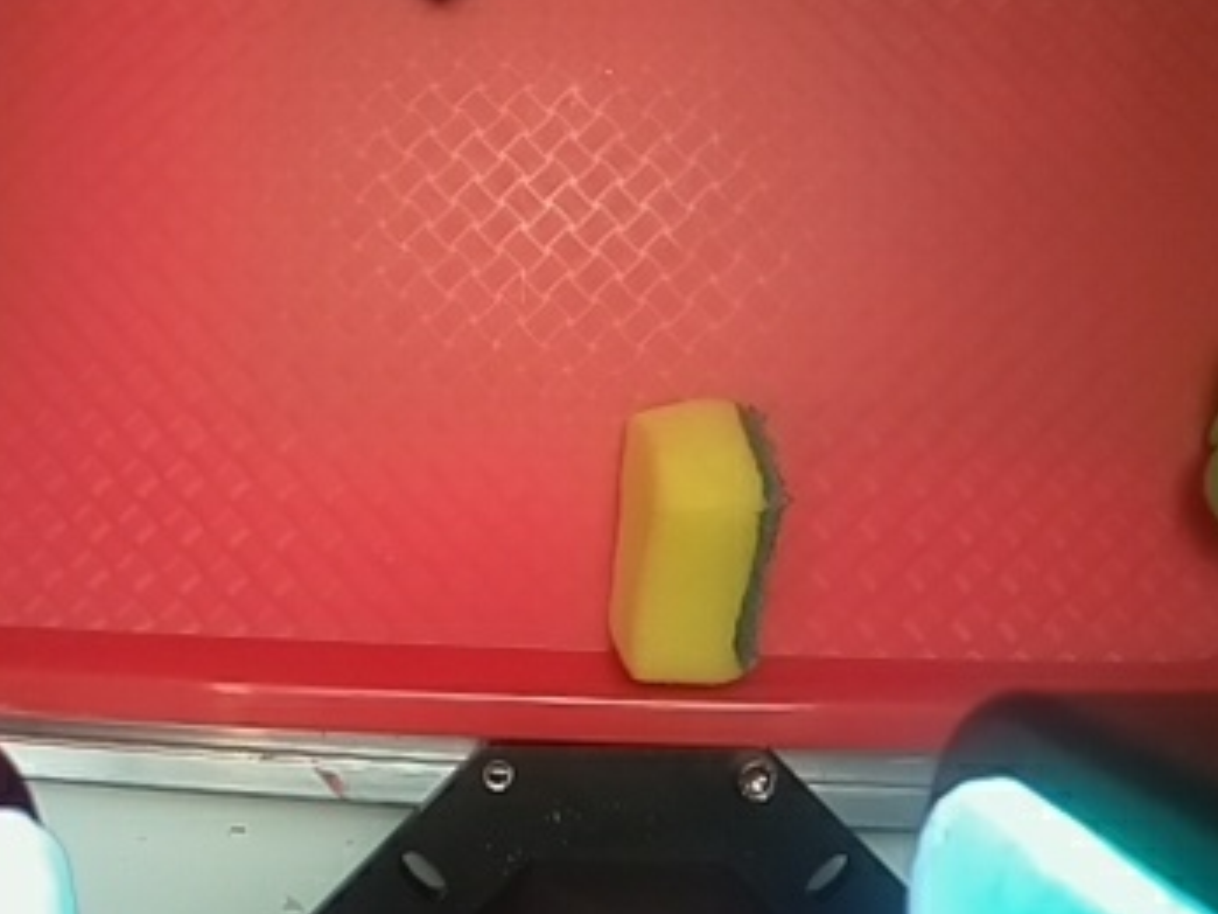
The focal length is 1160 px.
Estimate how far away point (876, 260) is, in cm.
30.2
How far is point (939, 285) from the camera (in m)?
0.30
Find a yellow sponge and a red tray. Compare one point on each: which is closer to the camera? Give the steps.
Yellow sponge: pixel (708, 457), depth: about 27.6 cm
Red tray: pixel (211, 285), depth: about 30.6 cm
Comparison: 27.6 < 30.6
Answer: yellow sponge
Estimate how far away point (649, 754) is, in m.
0.28
